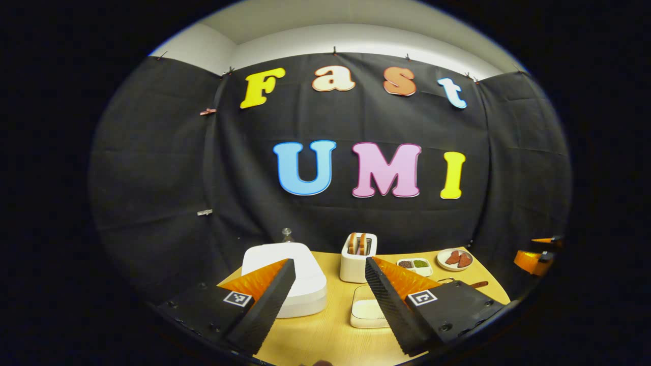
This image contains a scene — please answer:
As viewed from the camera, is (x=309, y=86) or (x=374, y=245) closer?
(x=374, y=245)

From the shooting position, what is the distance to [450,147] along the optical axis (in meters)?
0.64

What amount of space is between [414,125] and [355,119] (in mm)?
304

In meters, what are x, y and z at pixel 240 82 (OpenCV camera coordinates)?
(-0.607, -0.837, 0.798)

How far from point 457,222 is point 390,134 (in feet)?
2.25

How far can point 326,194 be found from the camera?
82.3 cm

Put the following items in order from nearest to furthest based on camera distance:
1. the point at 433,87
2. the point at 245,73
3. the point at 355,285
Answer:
1. the point at 355,285
2. the point at 433,87
3. the point at 245,73

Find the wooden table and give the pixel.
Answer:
[326, 336]

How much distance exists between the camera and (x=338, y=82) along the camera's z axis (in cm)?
71.8

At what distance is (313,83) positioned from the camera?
74.2 cm

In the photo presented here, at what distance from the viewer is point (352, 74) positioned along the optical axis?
70.3 cm

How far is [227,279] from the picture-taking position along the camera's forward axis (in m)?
0.51

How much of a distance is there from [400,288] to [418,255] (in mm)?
794

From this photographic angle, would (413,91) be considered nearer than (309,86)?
Yes

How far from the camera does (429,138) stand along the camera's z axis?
669 mm

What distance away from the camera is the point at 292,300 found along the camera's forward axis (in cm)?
29.4

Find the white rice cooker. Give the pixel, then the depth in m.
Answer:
[307,288], 0.324 m

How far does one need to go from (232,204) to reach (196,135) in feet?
1.86

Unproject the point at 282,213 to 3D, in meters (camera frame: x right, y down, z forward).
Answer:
(-0.242, 0.168, 0.853)
